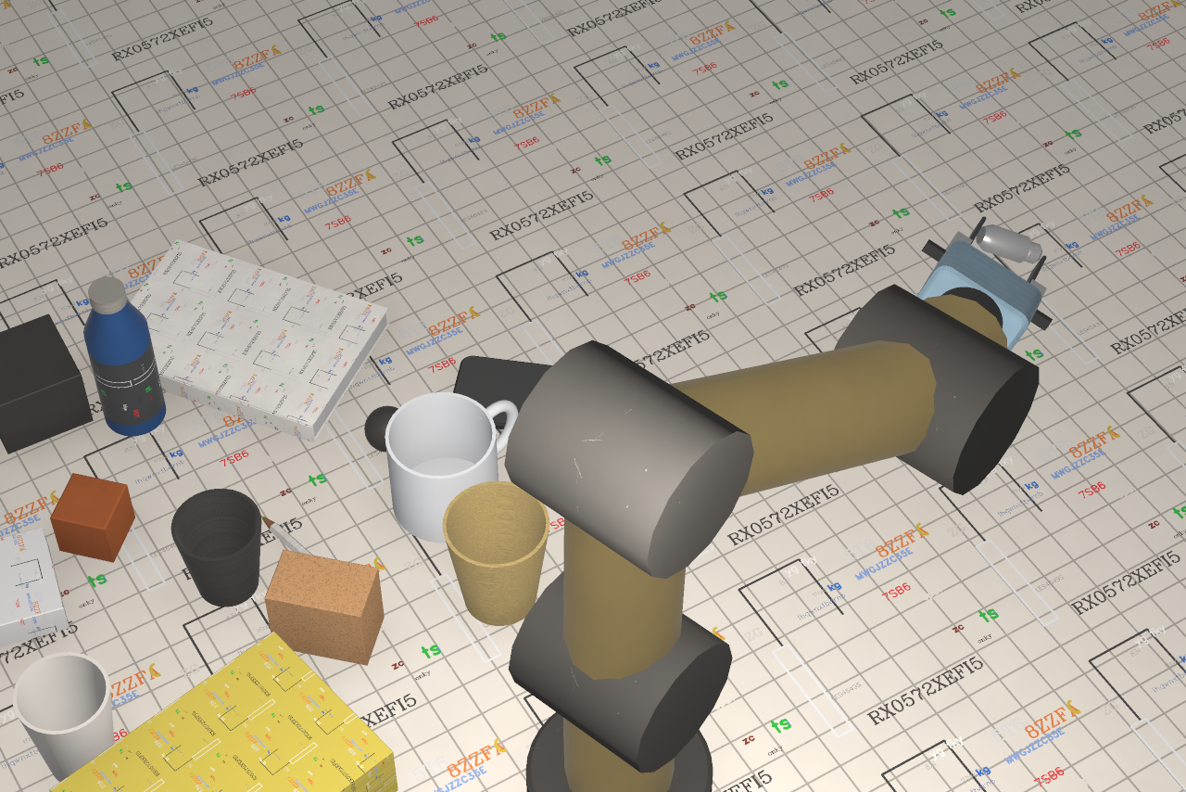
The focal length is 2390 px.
> What is the distance between the bottle located at (122, 361) and the cup located at (497, 538), measured point to point?
A) 0.18 meters
B) 0.35 meters
C) 1.27 meters
D) 0.67 meters
B)
> What is the depth value of the box located at (325, 606)?
A) 0.76 meters
B) 2.94 meters
C) 1.20 meters
D) 1.87 meters
D)
> Depth to the cup located at (497, 538), please.
A) 0.91 meters
B) 1.96 meters
B)
